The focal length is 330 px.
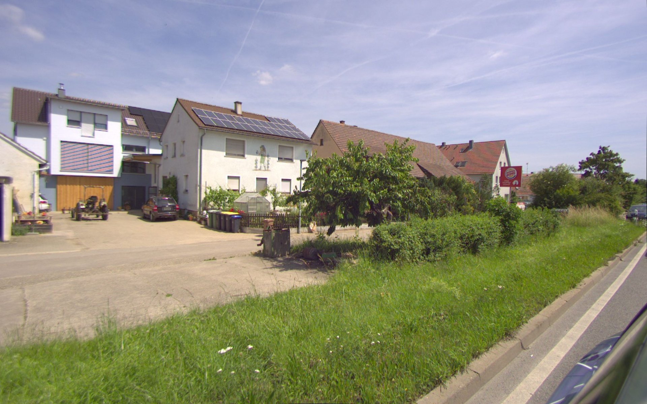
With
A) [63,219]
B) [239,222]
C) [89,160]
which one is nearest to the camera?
[239,222]

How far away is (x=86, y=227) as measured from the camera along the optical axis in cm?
1912

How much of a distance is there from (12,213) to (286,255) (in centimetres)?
1459

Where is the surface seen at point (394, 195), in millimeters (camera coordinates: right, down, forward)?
(2383, -89, 10554)

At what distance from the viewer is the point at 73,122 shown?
28.9 metres

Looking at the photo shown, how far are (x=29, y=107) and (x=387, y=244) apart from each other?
113ft

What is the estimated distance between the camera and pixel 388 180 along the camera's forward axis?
997 centimetres

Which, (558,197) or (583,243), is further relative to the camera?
(558,197)

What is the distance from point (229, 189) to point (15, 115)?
742 inches

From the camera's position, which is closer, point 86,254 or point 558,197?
point 86,254

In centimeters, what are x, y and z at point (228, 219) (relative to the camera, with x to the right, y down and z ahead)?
(-516, 119, 1902)

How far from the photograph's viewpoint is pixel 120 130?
103 ft

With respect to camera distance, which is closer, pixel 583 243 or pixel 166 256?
pixel 583 243

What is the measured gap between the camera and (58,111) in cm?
2797

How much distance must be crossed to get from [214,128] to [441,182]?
68.9ft

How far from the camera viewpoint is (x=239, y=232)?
62.2 feet

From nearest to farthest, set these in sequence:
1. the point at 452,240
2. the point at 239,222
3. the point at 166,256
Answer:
the point at 452,240 < the point at 166,256 < the point at 239,222

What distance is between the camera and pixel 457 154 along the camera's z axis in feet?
207

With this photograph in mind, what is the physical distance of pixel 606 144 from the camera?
4034cm

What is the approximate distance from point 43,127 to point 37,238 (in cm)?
1796

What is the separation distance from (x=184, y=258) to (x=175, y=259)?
1.34 feet

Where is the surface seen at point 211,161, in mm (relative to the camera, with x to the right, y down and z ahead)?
(-7940, -2586, 24717)

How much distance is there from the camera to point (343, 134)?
38.6 m
